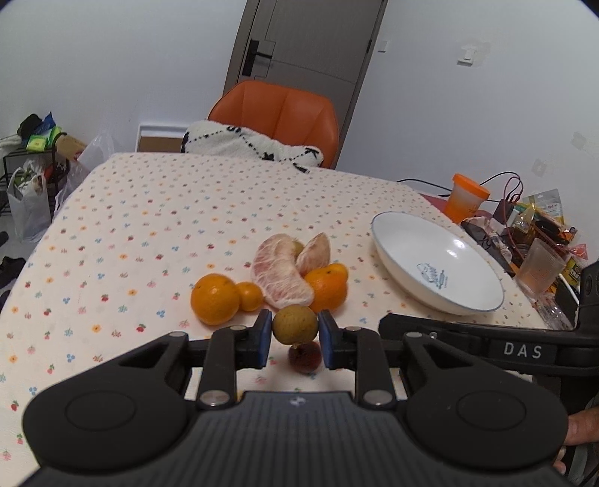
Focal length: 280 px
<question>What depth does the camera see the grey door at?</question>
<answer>135.2 cm</answer>
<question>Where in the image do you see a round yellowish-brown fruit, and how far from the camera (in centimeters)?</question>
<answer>(295, 324), 13.9 cm</answer>
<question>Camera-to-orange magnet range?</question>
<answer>No orange magnet in this image</answer>
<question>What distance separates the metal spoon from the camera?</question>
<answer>Not in the image</answer>
